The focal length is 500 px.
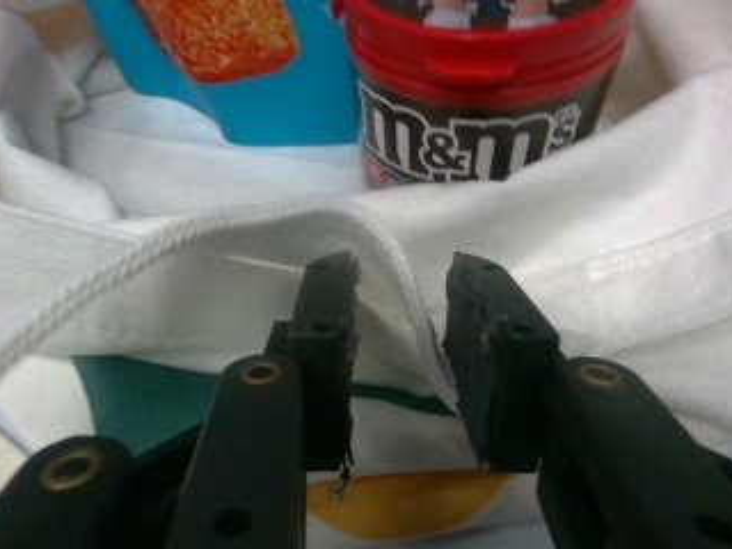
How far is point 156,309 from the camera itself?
0.10 meters

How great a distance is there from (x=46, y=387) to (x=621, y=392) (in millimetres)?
113

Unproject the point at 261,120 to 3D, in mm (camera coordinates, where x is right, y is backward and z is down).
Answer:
(-38, -182, -57)

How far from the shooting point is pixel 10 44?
167 millimetres

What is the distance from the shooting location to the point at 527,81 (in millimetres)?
98

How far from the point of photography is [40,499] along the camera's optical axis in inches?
2.00

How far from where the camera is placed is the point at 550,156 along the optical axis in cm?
11.0

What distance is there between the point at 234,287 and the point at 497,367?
5.2cm

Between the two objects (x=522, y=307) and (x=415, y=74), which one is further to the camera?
(x=415, y=74)

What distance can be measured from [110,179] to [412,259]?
14.2 centimetres

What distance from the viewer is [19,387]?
114 mm

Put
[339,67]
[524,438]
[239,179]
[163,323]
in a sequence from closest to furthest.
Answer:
1. [524,438]
2. [163,323]
3. [339,67]
4. [239,179]

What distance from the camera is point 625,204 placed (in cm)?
9.5

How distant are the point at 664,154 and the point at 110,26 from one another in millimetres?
198

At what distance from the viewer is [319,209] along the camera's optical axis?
88mm

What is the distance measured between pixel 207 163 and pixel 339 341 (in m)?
0.14

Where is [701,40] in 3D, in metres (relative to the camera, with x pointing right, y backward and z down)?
(0.090, -0.135, -0.063)

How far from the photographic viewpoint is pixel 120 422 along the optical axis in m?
0.10

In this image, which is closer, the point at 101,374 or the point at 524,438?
the point at 524,438

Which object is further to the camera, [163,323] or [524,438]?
[163,323]

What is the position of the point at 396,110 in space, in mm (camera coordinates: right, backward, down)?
(7, -112, -37)

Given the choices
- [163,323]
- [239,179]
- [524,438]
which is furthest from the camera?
[239,179]
